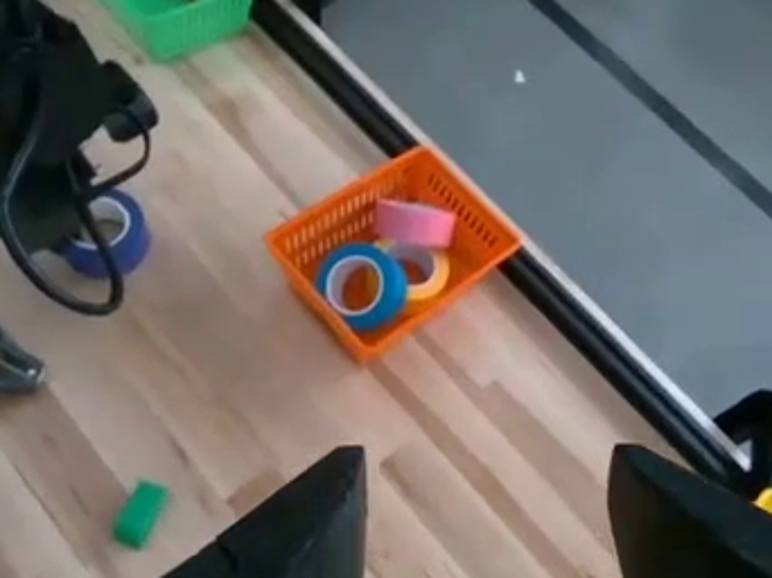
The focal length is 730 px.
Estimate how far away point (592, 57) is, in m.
2.014
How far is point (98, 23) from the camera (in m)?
0.625
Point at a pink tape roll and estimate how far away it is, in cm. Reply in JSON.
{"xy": [418, 224], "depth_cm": 53.3}
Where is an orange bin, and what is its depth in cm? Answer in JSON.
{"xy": [418, 179], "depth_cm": 57.3}
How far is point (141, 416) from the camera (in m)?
0.485
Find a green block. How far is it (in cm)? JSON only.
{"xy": [141, 509], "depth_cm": 44.1}
